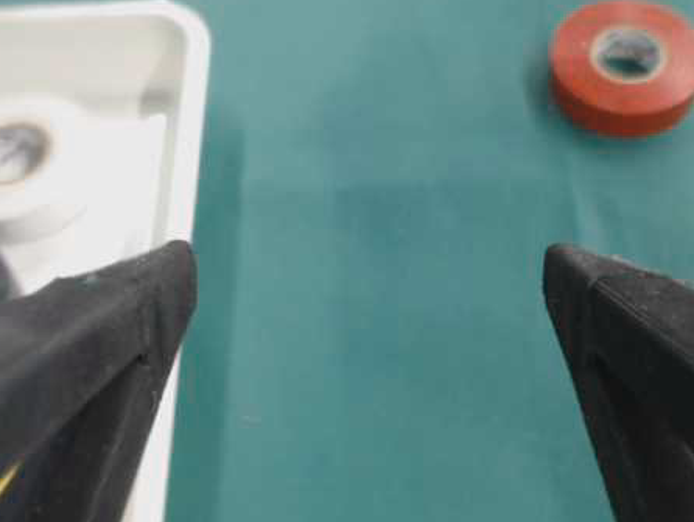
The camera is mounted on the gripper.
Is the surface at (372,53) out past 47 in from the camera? No.
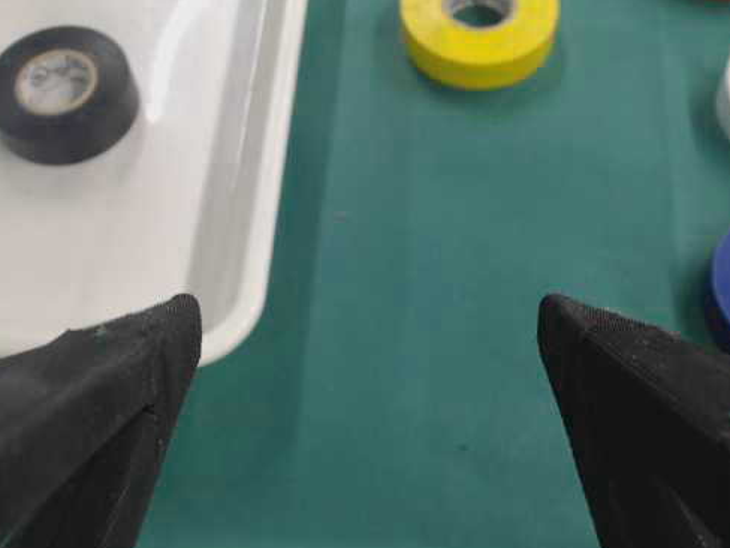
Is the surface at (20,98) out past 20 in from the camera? No.
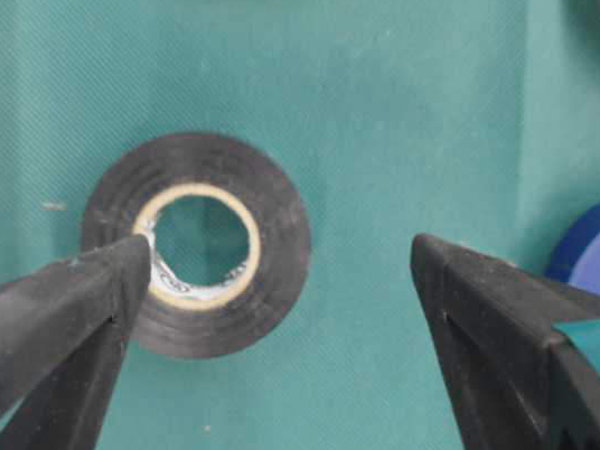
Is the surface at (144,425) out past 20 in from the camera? No.
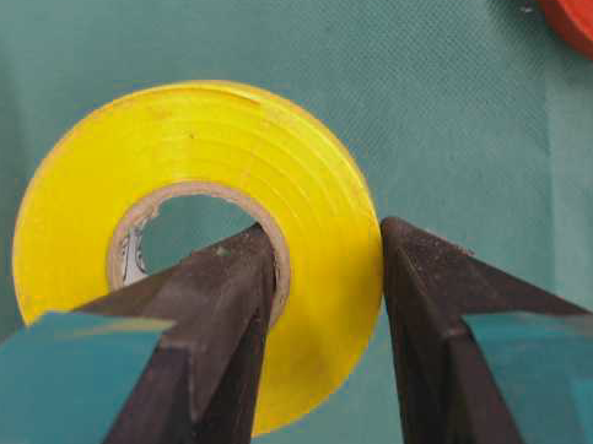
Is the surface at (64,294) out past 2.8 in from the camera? Yes.
